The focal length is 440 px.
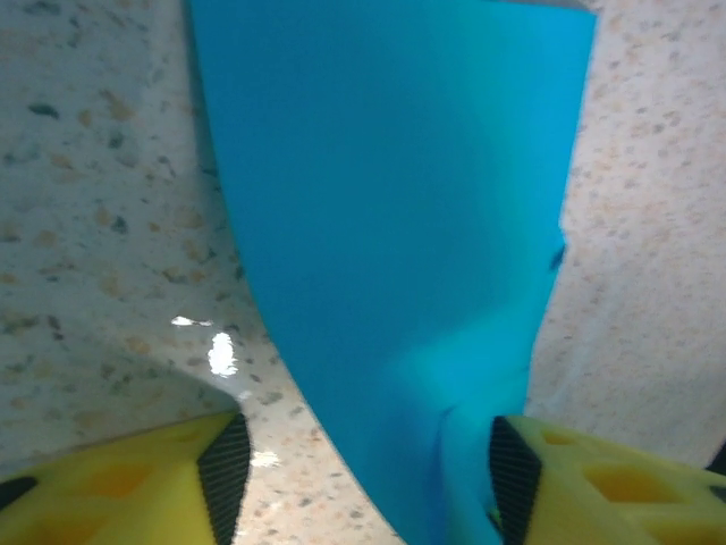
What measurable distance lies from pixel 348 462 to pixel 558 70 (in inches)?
4.34

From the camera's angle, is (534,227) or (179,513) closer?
(179,513)

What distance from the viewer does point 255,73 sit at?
6.6cm

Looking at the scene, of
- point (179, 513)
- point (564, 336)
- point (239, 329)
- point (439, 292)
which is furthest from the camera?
point (564, 336)

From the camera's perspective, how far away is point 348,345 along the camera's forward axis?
0.325 ft

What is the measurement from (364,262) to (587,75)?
73 mm

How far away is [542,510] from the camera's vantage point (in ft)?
0.220

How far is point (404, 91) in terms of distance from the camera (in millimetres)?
81

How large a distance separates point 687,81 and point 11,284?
178mm

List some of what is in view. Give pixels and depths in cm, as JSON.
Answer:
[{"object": "sheet", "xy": [397, 204], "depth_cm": 9.1}]

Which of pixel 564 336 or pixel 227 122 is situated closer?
pixel 227 122

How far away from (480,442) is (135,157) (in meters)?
0.132

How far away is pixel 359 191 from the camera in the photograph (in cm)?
8.4

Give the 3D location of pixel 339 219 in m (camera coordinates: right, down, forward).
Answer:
(-0.004, -0.010, 0.085)

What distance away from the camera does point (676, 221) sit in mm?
175

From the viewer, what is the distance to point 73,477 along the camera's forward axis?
6.4 centimetres

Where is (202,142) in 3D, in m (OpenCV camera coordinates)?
(-0.024, -0.019, 0.066)

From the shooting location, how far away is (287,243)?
0.081 metres
